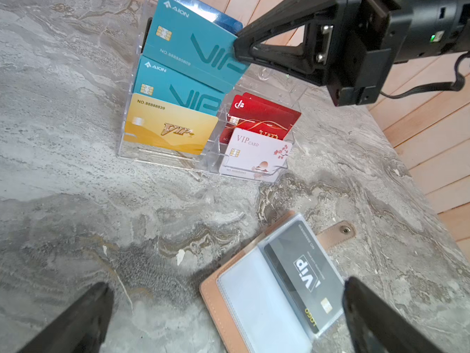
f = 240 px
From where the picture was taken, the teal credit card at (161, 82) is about 22 cm away.
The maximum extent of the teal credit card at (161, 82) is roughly 8 cm.
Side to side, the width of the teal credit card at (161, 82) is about 3 cm.
